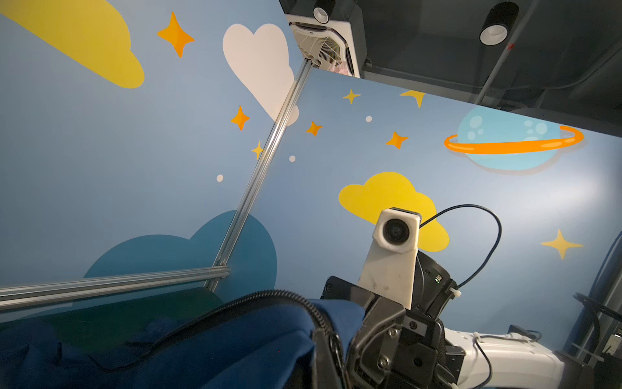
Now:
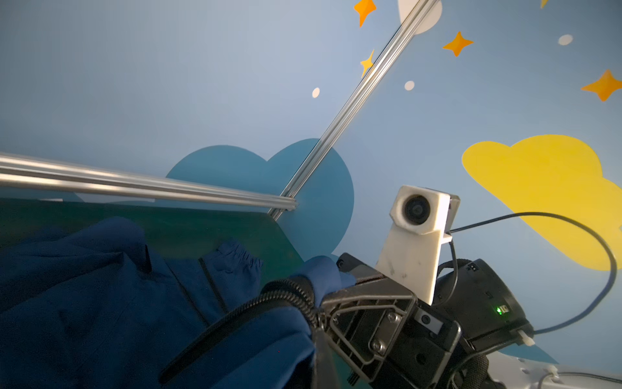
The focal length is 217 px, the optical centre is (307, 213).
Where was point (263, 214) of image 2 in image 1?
[198, 289]
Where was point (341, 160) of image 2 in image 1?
[258, 222]
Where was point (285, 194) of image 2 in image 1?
[217, 264]
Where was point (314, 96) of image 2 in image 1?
[219, 181]
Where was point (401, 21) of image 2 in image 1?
[274, 120]
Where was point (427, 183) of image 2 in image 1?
[322, 223]
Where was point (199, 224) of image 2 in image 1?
[124, 314]
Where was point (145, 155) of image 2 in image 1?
[62, 263]
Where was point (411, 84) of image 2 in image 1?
[293, 157]
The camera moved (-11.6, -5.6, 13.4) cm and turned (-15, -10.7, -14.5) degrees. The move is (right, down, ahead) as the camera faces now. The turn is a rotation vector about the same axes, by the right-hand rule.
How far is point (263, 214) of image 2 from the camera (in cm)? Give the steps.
Same point in image 1: (198, 289)
Lens distortion: small
Corrected for the turn = (198, 289) rotated by (15, 10.7, 14.5) degrees = (241, 205)
Shift in x = 241 - 263 = -22 px
Pixels from centre = 241 - 307 = -66 px
Depth = (focal length × move right - pixels from centre × move ahead) / shift = (217 × (-11.6) - (-66) × 13.4) / (-22) = (-2517.2 - (-884.4)) / (-22) = -1632.8 / (-22) = 74.2 cm
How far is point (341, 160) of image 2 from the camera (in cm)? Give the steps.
Same point in image 1: (258, 222)
Lens distortion: small
Corrected for the turn = (258, 222) rotated by (15, 10.7, 14.5) degrees = (305, 158)
Shift in x = 305 - 341 = -36 px
Pixels from centre = 305 - 307 = -2 px
Depth = (focal length × move right - pixels from centre × move ahead) / shift = (217 × (-11.6) - (-2) × 13.4) / (-36) = (-2517.2 - (-26.8)) / (-36) = -2490.4 / (-36) = 69.2 cm
